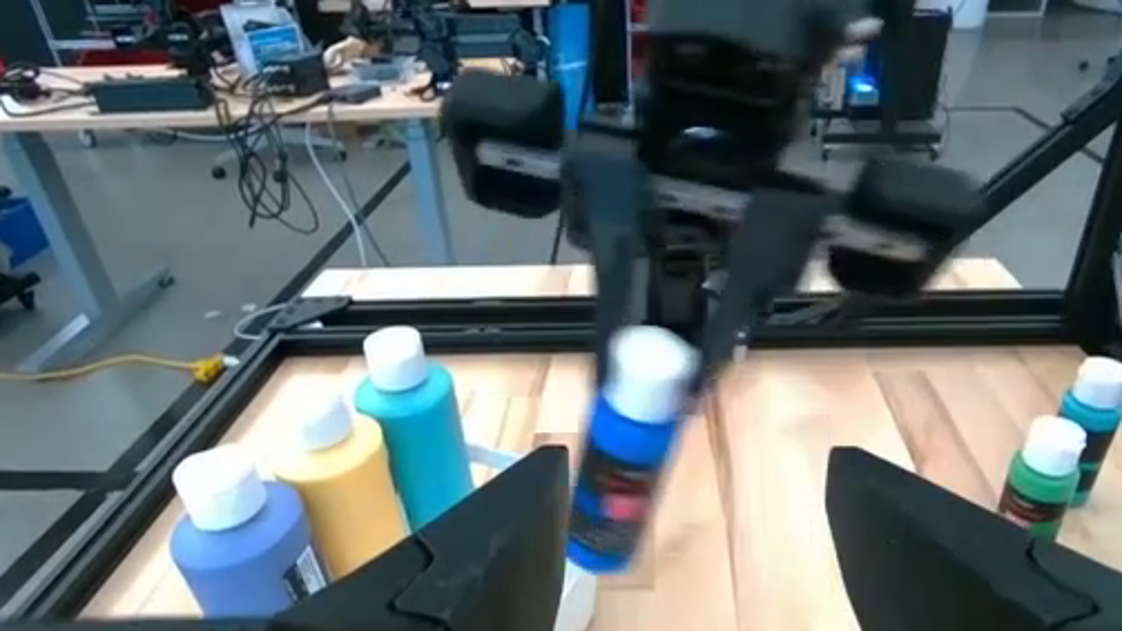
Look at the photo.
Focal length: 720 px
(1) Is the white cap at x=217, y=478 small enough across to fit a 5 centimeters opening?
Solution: Yes
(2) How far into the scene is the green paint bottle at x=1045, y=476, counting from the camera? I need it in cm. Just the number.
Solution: 39.4
